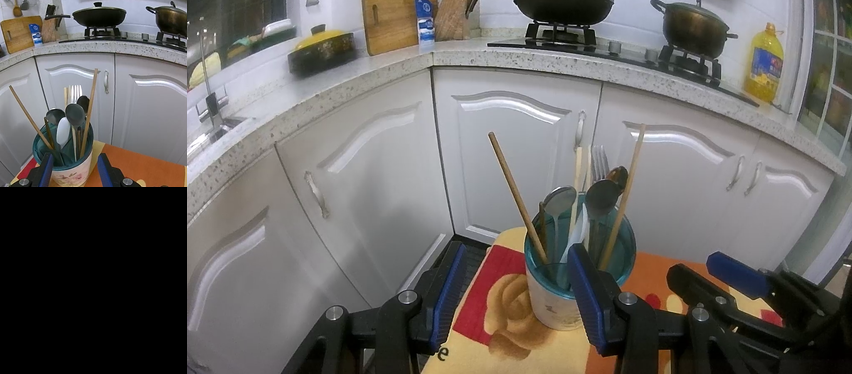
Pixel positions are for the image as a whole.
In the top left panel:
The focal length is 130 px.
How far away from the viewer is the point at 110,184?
7.0 cm

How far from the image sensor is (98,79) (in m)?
0.60

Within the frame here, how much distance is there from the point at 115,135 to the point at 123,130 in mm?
71

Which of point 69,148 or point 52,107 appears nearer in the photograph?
point 69,148

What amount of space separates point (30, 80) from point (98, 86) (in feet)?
1.27

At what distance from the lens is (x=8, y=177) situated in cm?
54.5

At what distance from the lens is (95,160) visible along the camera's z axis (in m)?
0.32

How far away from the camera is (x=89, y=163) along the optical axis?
227mm

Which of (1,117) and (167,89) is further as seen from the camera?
(1,117)

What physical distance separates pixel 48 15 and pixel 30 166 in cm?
104.7

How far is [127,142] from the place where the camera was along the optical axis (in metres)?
0.70

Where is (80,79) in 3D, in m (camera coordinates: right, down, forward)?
(-0.064, -0.069, 0.644)

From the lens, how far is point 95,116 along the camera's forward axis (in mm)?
716

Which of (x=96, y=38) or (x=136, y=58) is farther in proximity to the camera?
(x=96, y=38)

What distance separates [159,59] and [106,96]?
0.993 feet

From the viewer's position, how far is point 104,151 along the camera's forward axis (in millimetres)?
343

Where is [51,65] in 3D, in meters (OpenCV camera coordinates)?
(-0.216, -0.156, 0.673)
